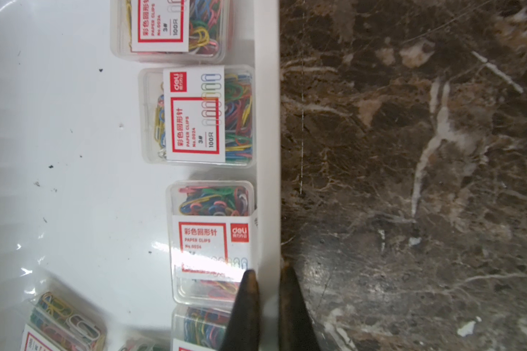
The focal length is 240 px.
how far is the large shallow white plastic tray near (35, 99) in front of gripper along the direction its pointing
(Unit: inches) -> 3.7 in
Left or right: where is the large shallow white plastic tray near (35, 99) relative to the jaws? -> left
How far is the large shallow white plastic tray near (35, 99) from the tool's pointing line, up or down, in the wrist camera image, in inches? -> 1.6 in up
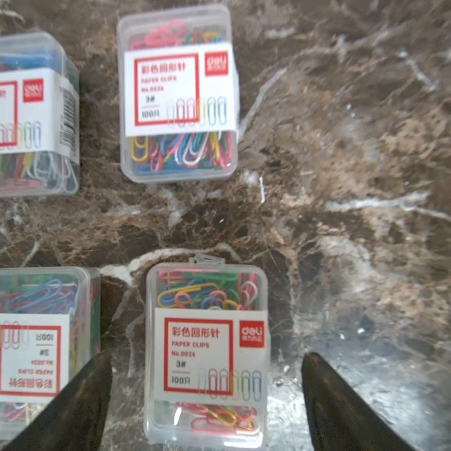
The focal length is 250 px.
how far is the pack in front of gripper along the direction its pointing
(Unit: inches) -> 0.4 in
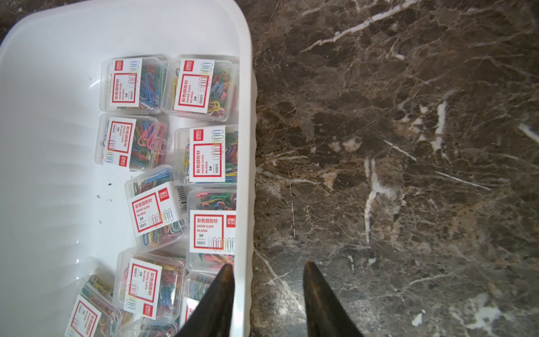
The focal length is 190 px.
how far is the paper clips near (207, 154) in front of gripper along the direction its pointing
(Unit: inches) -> 3.7 in
